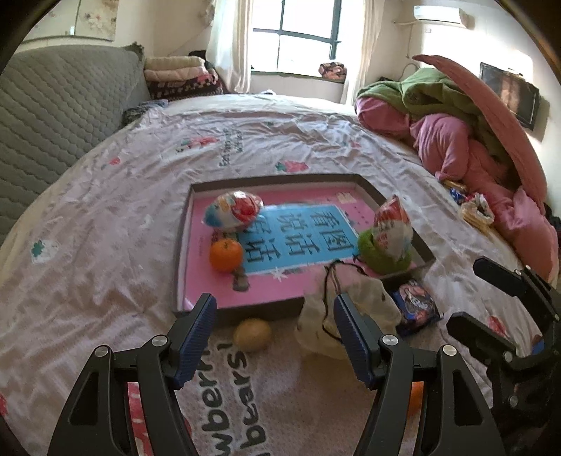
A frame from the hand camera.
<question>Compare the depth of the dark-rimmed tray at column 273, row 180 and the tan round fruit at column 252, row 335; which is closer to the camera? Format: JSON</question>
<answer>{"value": "tan round fruit"}</answer>
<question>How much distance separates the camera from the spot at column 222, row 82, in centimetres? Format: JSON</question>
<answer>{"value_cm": 184.8}</answer>
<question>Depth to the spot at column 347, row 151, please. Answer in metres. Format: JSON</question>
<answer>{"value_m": 0.526}</answer>
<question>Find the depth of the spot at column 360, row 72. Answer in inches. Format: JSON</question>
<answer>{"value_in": 79.9}</answer>
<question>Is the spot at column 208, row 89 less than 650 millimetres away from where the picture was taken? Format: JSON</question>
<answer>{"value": false}</answer>
